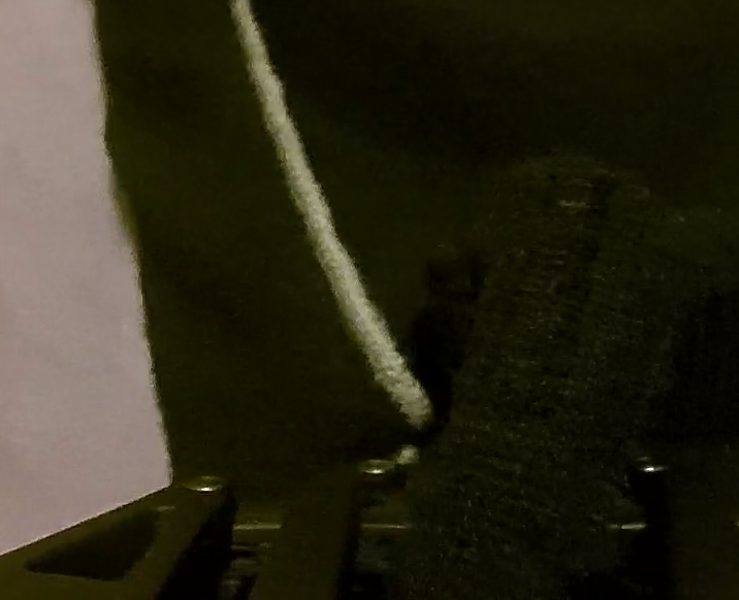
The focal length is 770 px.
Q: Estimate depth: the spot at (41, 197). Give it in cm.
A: approx. 20.3cm
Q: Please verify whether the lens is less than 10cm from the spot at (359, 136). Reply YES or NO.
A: NO
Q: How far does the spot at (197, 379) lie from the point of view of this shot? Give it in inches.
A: approx. 6.6in
